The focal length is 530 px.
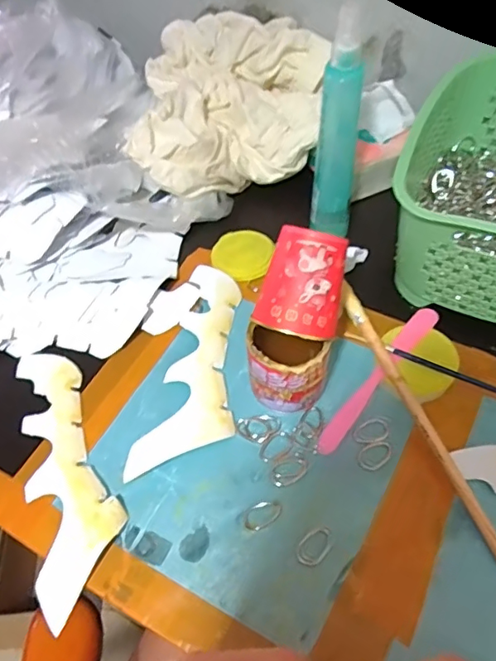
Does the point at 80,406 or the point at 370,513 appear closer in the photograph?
the point at 370,513

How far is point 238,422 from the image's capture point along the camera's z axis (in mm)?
444

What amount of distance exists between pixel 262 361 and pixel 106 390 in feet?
0.52

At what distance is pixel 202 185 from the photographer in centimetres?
55.1

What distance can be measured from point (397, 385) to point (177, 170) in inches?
11.63

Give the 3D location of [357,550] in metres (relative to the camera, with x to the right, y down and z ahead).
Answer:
(0.078, 0.157, 0.378)

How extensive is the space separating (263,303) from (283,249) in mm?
43

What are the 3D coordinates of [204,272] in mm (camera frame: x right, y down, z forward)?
(-43, -58, 532)

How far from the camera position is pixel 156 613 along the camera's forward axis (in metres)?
0.36

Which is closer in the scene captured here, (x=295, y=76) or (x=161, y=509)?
(x=161, y=509)

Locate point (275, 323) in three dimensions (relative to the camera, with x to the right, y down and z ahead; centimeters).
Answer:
(2.0, -0.5, 39.2)

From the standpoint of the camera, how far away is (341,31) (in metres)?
0.40

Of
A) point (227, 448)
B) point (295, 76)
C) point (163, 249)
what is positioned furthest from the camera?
point (295, 76)

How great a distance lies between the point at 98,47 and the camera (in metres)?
0.64

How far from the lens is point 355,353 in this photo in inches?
18.65

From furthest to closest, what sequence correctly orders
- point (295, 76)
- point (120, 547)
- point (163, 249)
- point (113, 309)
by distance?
1. point (295, 76)
2. point (163, 249)
3. point (113, 309)
4. point (120, 547)

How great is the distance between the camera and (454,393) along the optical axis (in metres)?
0.45

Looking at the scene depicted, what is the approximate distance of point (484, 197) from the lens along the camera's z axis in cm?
54.2

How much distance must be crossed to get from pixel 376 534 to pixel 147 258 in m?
0.34

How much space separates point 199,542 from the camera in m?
0.39

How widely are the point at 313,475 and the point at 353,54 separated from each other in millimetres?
326

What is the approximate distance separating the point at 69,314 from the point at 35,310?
3.3 centimetres

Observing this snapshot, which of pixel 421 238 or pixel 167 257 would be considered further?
pixel 167 257
